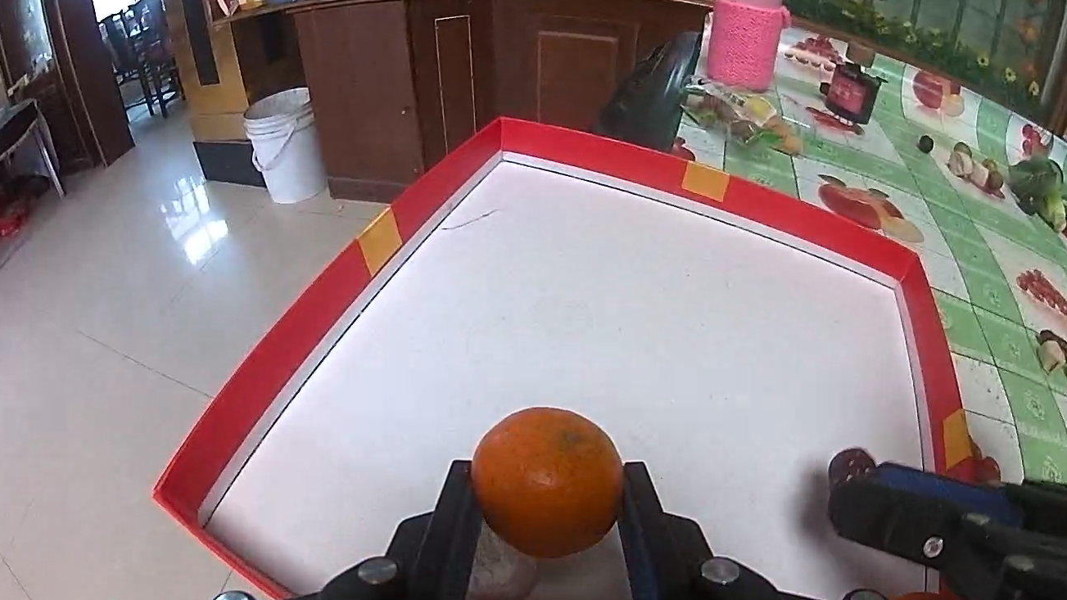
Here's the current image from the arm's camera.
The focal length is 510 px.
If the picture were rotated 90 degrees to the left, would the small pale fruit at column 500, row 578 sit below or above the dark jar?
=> below
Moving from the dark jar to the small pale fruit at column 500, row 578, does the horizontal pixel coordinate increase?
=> no
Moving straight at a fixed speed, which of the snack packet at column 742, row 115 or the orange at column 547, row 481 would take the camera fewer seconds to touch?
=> the orange
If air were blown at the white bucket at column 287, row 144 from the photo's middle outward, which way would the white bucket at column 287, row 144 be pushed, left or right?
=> left
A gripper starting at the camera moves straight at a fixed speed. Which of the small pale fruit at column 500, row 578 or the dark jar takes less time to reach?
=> the small pale fruit
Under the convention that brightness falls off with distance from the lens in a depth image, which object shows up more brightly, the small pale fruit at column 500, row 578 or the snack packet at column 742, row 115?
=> the small pale fruit
